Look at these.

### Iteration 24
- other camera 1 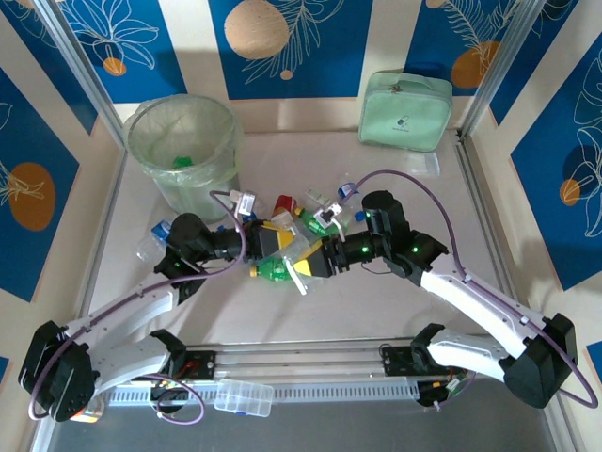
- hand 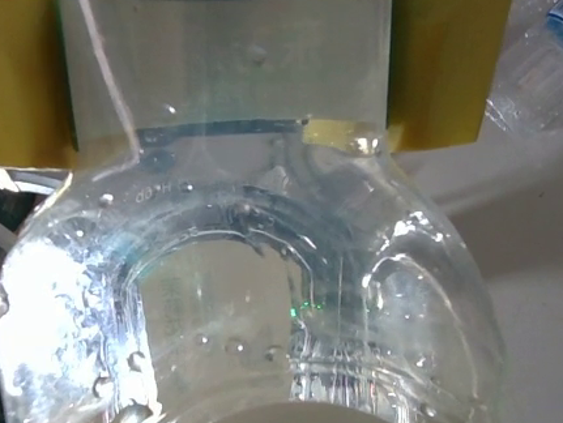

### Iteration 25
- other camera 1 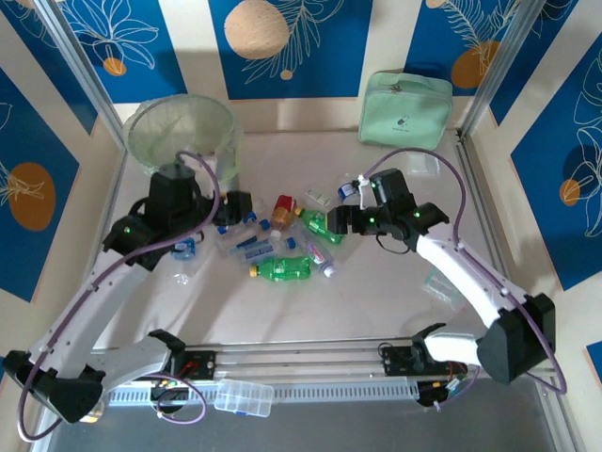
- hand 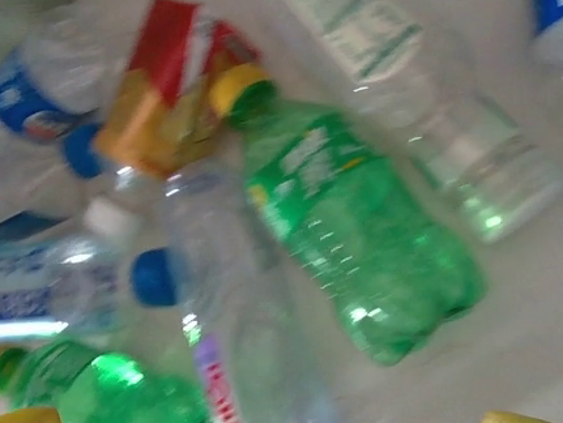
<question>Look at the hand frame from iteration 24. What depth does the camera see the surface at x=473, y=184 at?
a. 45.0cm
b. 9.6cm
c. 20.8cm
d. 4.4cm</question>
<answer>a</answer>
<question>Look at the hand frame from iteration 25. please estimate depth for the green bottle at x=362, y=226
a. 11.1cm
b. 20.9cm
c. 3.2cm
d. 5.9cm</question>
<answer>b</answer>
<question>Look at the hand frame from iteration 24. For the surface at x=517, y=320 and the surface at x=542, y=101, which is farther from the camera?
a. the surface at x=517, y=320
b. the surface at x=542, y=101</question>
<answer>b</answer>
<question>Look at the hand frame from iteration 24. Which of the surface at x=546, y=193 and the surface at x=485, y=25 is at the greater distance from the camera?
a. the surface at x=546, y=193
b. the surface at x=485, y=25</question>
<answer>a</answer>
